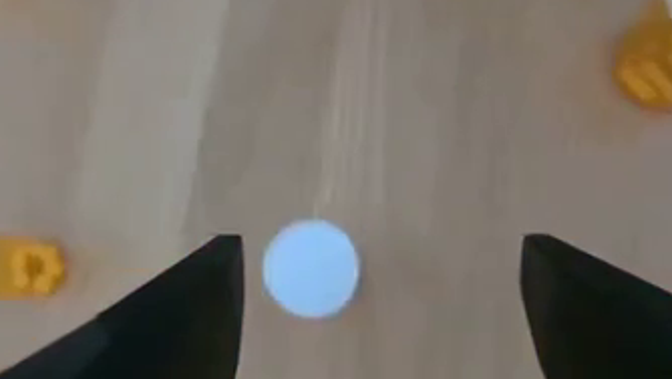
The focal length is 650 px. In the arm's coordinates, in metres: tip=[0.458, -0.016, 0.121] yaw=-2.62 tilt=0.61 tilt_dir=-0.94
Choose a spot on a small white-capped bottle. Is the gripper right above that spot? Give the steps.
Small white-capped bottle: pixel (310, 269)
Spot straight below the gripper: (386, 295)
Offset right in the image ≈ -0.020 m
Offset up in the image ≈ 0.005 m
Image right, in the arm's axes = (cos(yaw), sin(yaw)) = (cos(-2.62), sin(-2.62)) = (-0.867, -0.498)
Image up, in the arm's axes = (-sin(yaw), cos(yaw)) = (0.498, -0.867)
Move = offset right × image right + offset up × image up = -0.020 × (-0.867, -0.498) + 0.005 × (0.498, -0.867) = (0.020, 0.006) m
New position = tip + move = (0.458, -0.016) + (0.020, 0.006) = (0.478, -0.010) m
Length of the move = √(0.020² + 0.006²) = 0.021 m
Lined up (within 0.02 m)? 0.021 ≥ 0.02, so no
